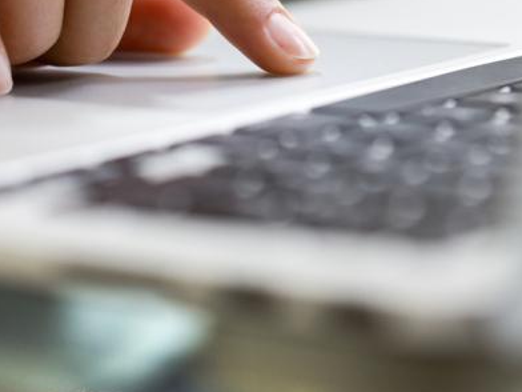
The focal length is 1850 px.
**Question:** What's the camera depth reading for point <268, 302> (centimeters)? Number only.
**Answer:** 28.7

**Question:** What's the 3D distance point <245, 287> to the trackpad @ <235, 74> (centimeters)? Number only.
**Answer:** 18.0

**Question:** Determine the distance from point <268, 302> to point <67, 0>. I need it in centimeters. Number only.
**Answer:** 19.6

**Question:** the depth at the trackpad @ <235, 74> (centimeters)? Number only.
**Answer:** 46.6

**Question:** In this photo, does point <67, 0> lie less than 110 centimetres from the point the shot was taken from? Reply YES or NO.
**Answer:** YES.

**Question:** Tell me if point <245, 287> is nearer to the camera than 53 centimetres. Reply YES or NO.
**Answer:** YES.

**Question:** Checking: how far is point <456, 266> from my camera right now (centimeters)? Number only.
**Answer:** 28.1

